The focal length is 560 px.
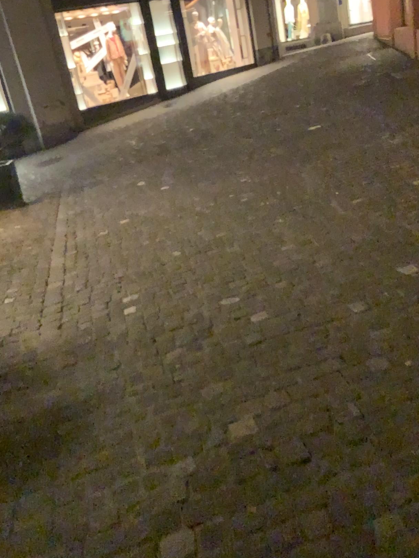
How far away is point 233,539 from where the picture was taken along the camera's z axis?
160cm

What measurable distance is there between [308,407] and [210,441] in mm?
377

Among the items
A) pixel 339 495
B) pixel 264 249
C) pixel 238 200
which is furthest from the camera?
pixel 238 200

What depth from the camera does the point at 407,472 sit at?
1.66 m

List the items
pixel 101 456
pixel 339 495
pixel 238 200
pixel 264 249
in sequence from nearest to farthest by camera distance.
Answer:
pixel 339 495
pixel 101 456
pixel 264 249
pixel 238 200

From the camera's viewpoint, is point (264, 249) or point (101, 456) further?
point (264, 249)

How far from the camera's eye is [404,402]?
1.94 metres

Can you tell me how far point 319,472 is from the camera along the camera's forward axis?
5.73 feet

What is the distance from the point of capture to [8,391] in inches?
108

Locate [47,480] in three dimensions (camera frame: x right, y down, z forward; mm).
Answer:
(-585, 725, 2053)

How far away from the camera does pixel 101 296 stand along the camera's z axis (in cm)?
367

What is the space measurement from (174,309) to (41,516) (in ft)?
4.80

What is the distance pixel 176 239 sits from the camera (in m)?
4.37

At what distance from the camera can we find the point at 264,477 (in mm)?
1786

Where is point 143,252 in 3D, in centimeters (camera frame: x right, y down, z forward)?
(-51, -21, 430)

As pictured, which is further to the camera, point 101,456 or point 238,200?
point 238,200

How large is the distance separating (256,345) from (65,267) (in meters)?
2.36

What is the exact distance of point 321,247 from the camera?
11.4ft

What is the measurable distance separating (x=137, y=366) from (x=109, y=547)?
1.04m

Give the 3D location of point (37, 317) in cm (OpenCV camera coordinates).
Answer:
(-111, 24, 360)

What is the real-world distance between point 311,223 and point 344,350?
174cm

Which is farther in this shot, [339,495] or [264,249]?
[264,249]

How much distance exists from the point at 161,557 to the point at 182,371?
0.98 m
